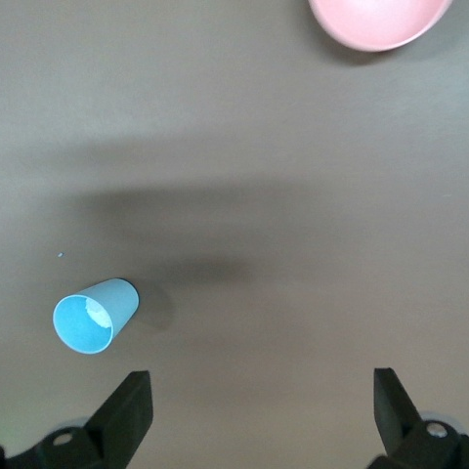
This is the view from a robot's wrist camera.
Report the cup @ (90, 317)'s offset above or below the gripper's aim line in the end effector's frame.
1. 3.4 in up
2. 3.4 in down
2
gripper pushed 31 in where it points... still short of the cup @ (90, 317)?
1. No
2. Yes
1
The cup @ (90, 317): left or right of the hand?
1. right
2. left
2
